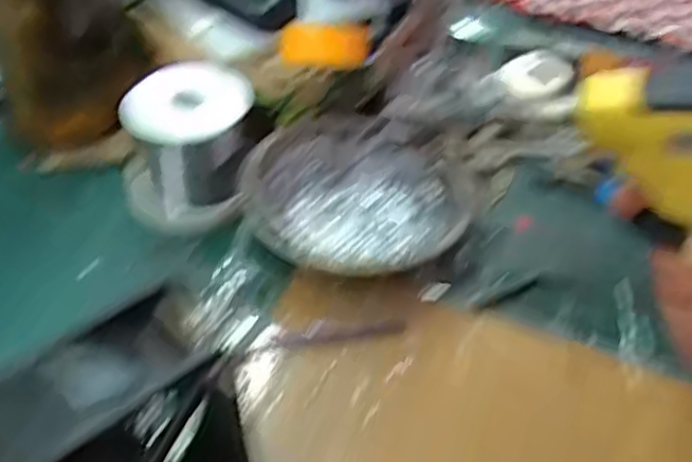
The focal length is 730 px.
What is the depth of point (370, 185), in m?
0.413
